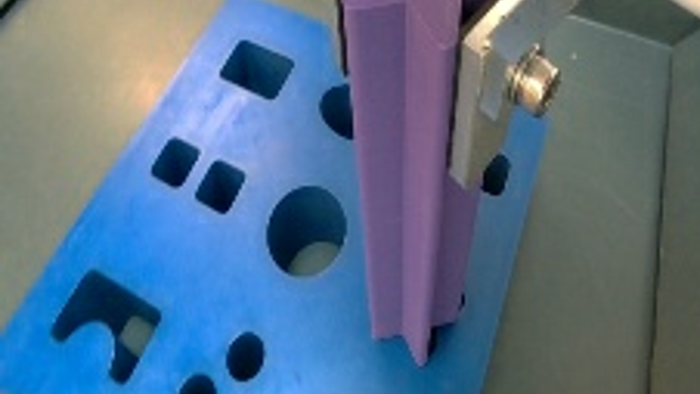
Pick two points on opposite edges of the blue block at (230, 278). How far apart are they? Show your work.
True span ~ 22.6 cm
Edges: (85, 213), (478, 390)
Span in pixels = sqrt((478 - 85)**2 + (390 - 213)**2) = 431 px
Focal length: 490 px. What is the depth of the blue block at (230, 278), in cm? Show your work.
Distance from the camera = focal length * true span / span in pixels = 490 * 22.6 / 431 = 25.7 cm
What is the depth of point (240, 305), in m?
0.247
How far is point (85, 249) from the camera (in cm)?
26.2
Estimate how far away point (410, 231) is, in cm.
16.3
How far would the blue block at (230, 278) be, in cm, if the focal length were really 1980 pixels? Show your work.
Distance from the camera = focal length * true span / span in pixels = 1980 * 22.6 / 431 = 103.8 cm
